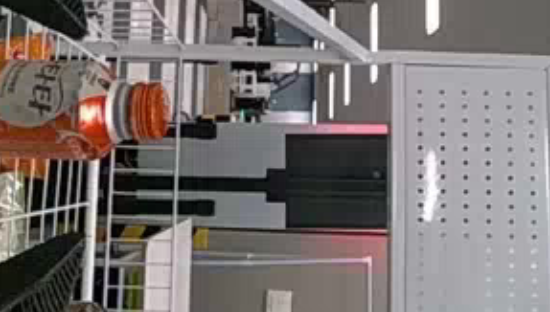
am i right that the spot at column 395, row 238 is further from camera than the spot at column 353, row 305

nope

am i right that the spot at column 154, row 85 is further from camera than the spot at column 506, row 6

nope

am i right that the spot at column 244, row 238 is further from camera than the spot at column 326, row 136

yep

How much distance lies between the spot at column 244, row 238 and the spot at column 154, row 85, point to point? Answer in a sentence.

The 3D distance between the spot at column 244, row 238 and the spot at column 154, row 85 comes to 193 centimetres.

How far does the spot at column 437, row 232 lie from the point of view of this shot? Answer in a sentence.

The camera's distance to the spot at column 437, row 232 comes out to 47 centimetres.

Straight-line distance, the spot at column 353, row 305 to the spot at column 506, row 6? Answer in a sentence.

The Euclidean distance from the spot at column 353, row 305 to the spot at column 506, row 6 measures 231 centimetres.

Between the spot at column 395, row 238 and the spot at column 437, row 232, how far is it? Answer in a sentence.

As the crow flies, the spot at column 437, row 232 to the spot at column 395, row 238 is 5 centimetres.

